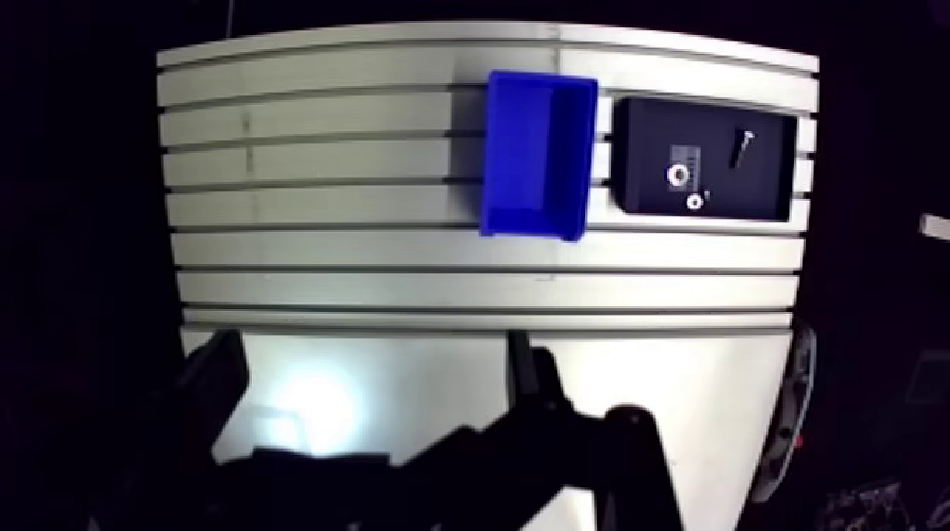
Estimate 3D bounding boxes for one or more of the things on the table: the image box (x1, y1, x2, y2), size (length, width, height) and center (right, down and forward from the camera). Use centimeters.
- black tray: [611, 97, 797, 220], [22.8, 12.7, 3.1], [26.0, -11.6, 55.4] cm
- blue plastic bin: [481, 71, 598, 241], [16.4, 10.3, 6.5], [6.2, -11.1, 54.1] cm

